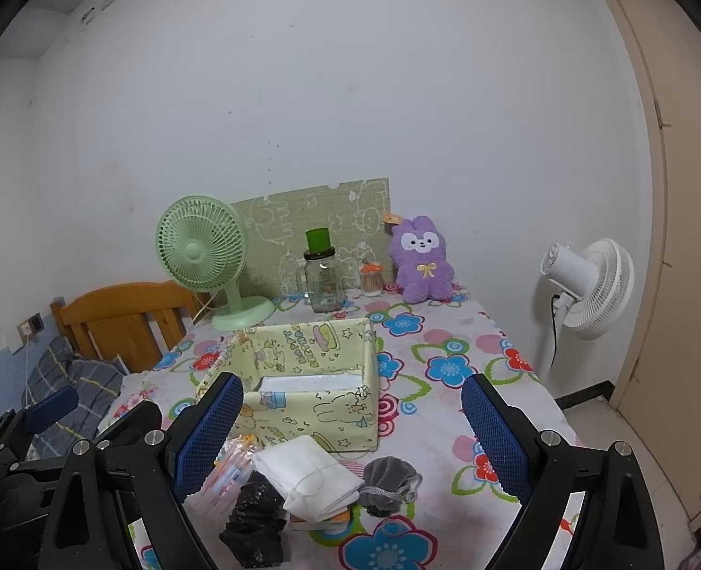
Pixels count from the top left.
What's nearer the camera in this picture, the table near <486, 351> or the white folded cloth near <307, 474>? Return JSON. Answer: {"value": "white folded cloth"}
Could you figure out which of the grey pouch near <389, 481> and the surface at <212, 135> is farther away? Return JSON. Answer: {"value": "surface at <212, 135>"}
I need to know: is the surface at <531, 456> nearer the camera than the purple plush rabbit near <420, 268> is? Return JSON. Answer: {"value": true}
What's the distance from my viewpoint to the jar near <323, 280> in centimetres? Roughly is fine. Return JSON. Answer: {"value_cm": 66}
